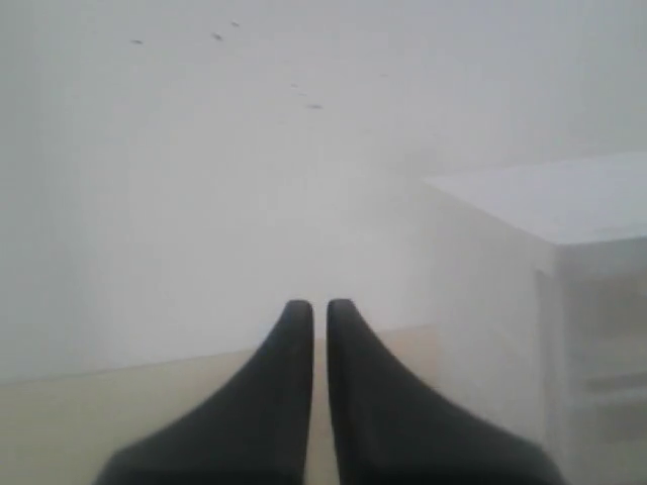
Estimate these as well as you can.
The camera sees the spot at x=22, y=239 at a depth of 59.4 centimeters.
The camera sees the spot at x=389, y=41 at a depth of 58.0 centimeters.
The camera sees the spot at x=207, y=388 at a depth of 58.8 centimeters.
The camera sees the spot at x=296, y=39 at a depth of 57.1 centimeters.
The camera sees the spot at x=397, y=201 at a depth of 62.4 centimeters.
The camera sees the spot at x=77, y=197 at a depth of 58.4 centimeters.
